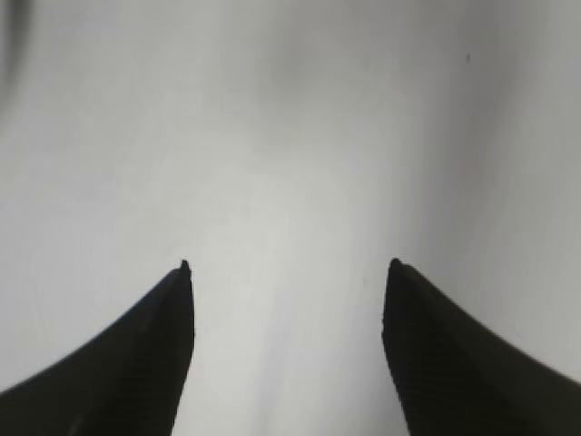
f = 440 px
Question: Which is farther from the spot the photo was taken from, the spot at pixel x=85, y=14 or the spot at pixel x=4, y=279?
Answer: The spot at pixel x=4, y=279.

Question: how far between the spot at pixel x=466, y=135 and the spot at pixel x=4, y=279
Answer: 285 mm or so.

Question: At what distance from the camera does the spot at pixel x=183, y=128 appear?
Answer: About 248 mm from the camera.

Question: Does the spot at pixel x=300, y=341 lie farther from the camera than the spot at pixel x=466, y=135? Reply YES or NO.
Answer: YES.

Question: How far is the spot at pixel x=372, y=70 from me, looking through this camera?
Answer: Maybe 233 mm.

